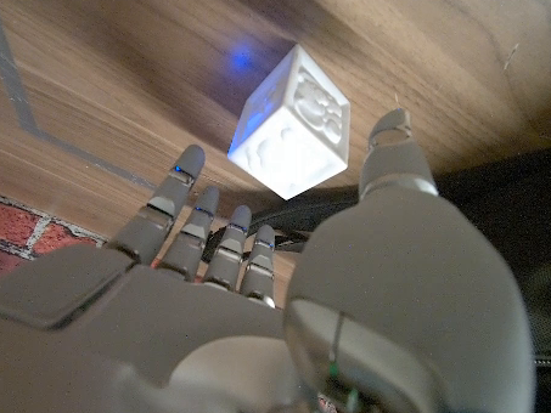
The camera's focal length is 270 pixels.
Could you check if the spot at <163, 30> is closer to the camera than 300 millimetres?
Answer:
Yes.
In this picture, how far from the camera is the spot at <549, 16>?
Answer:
140 millimetres.
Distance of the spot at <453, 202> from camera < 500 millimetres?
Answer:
Yes.
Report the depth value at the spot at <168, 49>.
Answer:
179 millimetres.
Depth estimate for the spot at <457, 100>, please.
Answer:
177 millimetres.
